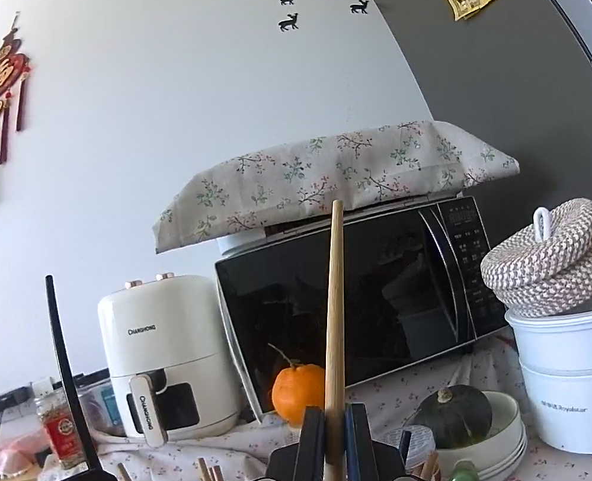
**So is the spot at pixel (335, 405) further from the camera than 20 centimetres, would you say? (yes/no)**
No.

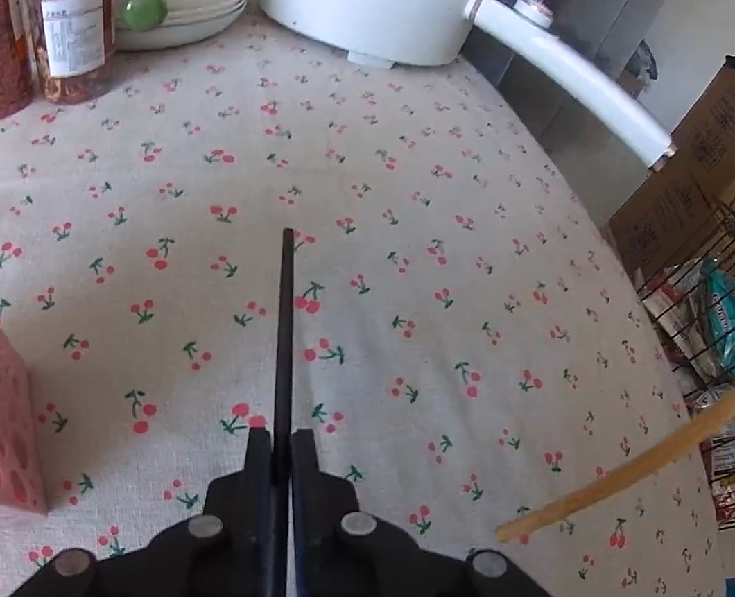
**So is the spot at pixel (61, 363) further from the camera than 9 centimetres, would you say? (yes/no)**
Yes.

